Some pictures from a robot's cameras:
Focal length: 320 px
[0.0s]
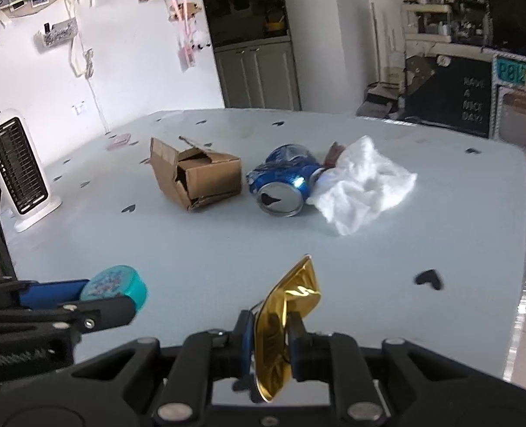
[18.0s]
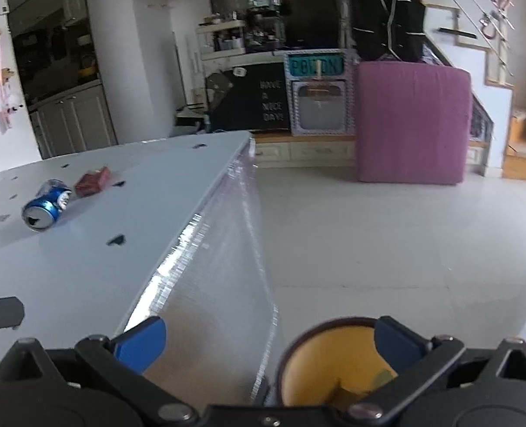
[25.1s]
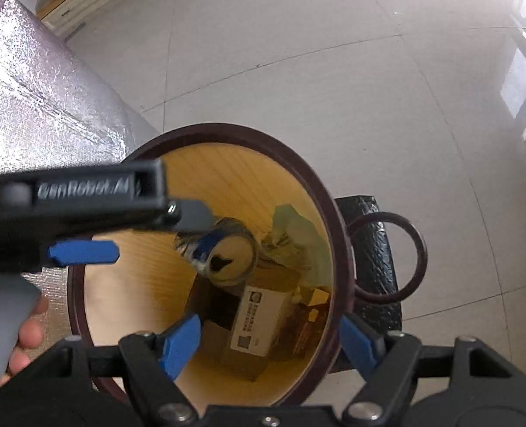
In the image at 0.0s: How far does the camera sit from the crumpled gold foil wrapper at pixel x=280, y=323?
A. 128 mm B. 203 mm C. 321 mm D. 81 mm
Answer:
A.
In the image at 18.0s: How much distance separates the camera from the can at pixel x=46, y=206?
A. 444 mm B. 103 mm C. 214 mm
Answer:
A.
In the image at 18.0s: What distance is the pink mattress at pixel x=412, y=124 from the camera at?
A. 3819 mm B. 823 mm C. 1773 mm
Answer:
C.
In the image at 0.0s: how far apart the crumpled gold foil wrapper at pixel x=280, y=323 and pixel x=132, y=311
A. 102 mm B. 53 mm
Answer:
A.
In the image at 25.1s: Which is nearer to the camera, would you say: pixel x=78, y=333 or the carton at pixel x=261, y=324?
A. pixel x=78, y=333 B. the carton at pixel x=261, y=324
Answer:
A.
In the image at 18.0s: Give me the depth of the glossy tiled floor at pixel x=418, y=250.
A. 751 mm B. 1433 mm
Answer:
B.
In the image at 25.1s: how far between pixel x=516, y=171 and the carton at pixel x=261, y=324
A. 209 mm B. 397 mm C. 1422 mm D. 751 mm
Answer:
D.
